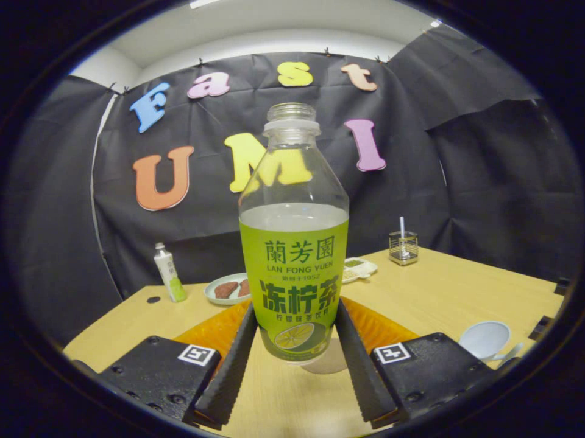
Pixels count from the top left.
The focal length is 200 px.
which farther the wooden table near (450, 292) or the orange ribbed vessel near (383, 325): wooden table
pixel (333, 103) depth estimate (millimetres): 738
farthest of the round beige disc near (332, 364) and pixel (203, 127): pixel (203, 127)
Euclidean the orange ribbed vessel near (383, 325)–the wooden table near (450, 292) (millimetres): 336
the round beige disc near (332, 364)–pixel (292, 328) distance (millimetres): 155
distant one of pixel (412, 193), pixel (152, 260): pixel (412, 193)
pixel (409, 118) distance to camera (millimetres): 767
